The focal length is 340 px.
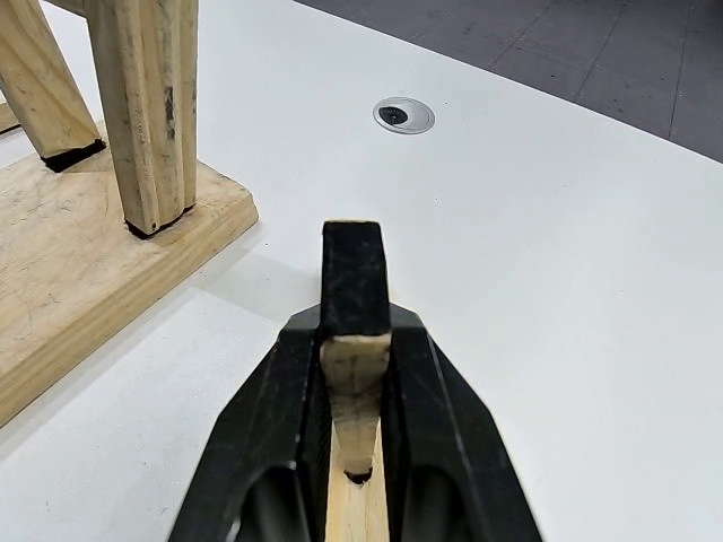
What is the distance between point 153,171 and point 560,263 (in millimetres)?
242

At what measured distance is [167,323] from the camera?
0.625ft

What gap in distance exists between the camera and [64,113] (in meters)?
0.20

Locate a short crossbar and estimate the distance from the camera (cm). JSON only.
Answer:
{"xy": [354, 281], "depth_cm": 7.3}

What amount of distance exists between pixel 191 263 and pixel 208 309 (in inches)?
1.22

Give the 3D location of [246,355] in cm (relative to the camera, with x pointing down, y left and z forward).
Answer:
(3.4, 6.0, 18.4)

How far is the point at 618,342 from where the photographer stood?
0.20 metres

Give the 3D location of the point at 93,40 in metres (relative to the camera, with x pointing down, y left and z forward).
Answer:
(-0.087, 0.091, 0.116)

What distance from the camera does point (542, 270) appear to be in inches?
8.79

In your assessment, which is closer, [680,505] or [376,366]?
[376,366]

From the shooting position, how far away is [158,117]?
0.473 feet

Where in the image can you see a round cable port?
(404, 114)

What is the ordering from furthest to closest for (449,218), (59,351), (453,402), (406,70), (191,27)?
(406,70) → (449,218) → (59,351) → (191,27) → (453,402)

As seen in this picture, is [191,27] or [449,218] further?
[449,218]

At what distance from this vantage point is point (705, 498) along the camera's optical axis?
161mm

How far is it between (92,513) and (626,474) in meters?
0.24

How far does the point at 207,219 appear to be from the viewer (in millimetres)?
201

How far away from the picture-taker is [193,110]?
0.16 metres

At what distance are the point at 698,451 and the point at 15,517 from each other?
323mm
